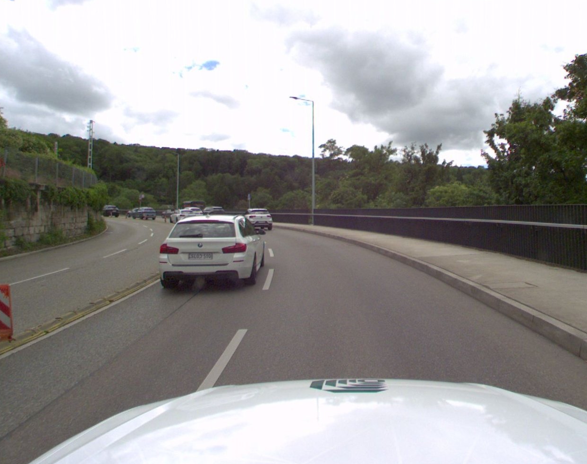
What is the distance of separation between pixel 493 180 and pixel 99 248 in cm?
1696

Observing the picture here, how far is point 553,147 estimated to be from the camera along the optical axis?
530 inches

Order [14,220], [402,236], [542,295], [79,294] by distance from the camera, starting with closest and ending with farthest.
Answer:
1. [542,295]
2. [79,294]
3. [14,220]
4. [402,236]

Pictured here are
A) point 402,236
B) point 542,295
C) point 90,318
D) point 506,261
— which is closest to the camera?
point 542,295

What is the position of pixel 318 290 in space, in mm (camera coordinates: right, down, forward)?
(511, 1079, 8762)

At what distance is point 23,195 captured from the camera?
18.6m

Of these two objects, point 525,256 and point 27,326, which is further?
point 525,256

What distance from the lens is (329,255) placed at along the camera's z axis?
14.9 m

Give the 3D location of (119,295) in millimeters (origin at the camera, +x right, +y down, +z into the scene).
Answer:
(-3094, 1115, 8804)

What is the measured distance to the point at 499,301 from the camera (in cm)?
635

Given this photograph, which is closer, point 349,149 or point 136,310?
point 136,310

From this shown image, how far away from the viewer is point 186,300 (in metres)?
8.38

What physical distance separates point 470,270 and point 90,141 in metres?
42.0

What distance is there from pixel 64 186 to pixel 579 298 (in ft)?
78.9

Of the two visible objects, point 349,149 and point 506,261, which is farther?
point 349,149

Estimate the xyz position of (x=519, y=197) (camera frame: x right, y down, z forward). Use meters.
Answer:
(8.12, -1.22, 15.53)

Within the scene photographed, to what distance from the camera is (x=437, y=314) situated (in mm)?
6330

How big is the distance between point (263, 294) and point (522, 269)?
519cm

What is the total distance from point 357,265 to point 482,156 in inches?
371

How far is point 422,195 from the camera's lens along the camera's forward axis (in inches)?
1018

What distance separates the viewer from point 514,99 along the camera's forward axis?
16.9 metres

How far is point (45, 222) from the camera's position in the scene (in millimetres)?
20937

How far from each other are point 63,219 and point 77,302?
1671cm
